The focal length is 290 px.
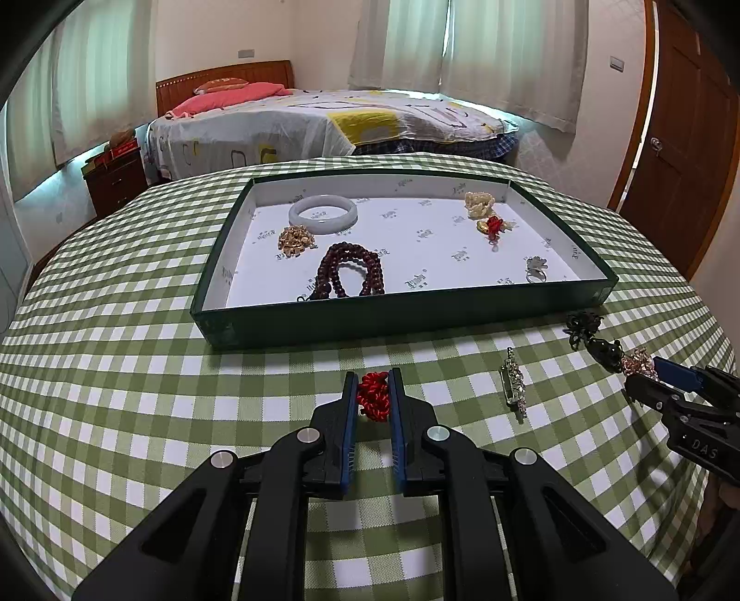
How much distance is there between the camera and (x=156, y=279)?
204 millimetres

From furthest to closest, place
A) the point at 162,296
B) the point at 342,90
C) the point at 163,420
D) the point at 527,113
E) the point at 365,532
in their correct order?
the point at 342,90
the point at 527,113
the point at 162,296
the point at 163,420
the point at 365,532

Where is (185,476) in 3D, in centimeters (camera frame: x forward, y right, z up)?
(10.2, -9.6, -8.5)

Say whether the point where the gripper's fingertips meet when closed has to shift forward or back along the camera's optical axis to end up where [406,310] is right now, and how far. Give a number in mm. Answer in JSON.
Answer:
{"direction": "forward", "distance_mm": 29}

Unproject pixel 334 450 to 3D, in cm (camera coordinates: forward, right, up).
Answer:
(7.6, -1.2, -4.2)

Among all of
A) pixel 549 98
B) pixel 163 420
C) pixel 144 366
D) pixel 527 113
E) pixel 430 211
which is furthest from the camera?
pixel 527 113

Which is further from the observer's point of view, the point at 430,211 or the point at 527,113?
the point at 527,113

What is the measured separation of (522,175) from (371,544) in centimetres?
71.0

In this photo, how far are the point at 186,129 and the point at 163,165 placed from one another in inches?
22.93

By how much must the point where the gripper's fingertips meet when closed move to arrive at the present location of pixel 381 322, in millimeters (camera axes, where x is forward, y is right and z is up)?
(35, 5, 27)

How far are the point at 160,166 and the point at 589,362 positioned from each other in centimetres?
221.0

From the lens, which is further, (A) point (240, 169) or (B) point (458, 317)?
(A) point (240, 169)

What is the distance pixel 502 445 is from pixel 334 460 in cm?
10.1

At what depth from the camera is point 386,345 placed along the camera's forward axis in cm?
17.2

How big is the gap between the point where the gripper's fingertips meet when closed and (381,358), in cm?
3.6

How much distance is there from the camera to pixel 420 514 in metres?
0.10

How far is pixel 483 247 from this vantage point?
25.8 cm

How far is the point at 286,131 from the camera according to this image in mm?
568

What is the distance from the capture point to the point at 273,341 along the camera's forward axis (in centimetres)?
16.0

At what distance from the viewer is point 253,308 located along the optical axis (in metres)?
0.14

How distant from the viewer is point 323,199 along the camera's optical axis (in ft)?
0.96

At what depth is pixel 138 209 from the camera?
0.32m

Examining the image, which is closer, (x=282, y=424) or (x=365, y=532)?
(x=365, y=532)

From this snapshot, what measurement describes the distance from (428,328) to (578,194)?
1.84 m

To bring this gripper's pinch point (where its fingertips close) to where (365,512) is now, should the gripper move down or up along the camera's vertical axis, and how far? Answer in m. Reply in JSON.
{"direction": "down", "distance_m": 0.056}

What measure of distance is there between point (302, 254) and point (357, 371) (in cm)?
12.1

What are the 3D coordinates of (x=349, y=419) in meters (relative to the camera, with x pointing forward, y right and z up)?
(0.090, -0.008, -0.037)
